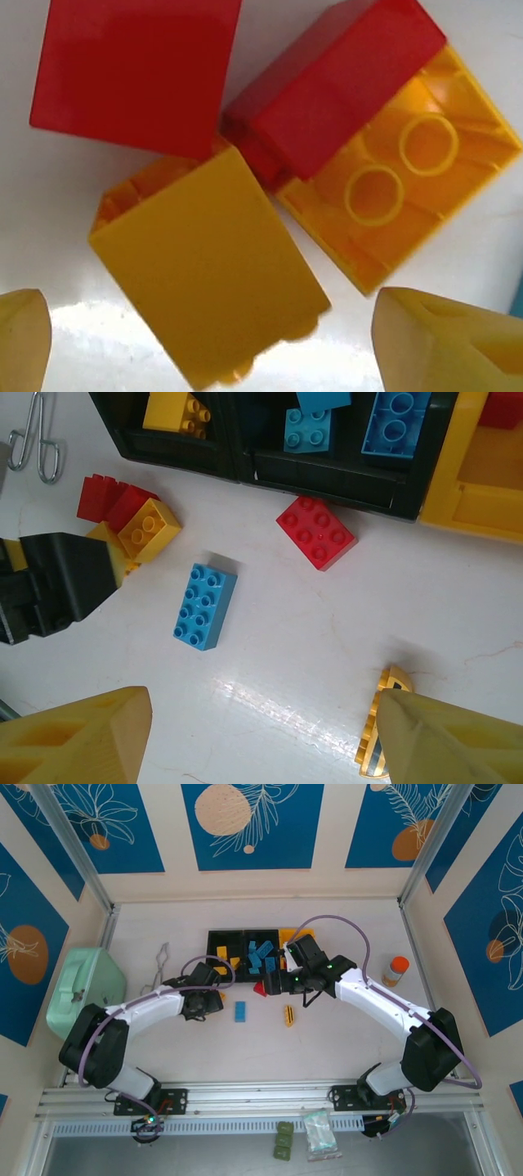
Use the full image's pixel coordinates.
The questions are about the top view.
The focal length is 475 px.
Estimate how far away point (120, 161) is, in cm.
11.4
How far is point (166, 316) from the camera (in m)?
0.087
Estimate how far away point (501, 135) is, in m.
0.101
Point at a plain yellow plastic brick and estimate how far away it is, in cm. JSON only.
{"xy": [208, 263], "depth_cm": 8.7}
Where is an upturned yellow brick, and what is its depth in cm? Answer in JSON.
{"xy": [405, 167], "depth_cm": 10.2}
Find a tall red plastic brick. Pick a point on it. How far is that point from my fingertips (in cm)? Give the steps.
Where the fingertips would meet: pixel (210, 313), depth ≈ 9.4 cm
Tall red plastic brick: pixel (138, 30), depth ≈ 8.0 cm
Forward = object depth − fingertip depth = 8.0 − 9.4 = -1.4 cm
Right of the fingertips ≈ -1.2 cm
Down from the fingertips ≈ -5.3 cm
Distance = √(forward² + right² + down²) = √((-1.4)² + (-1.2)² + (-5.3)²) = 5.6 cm
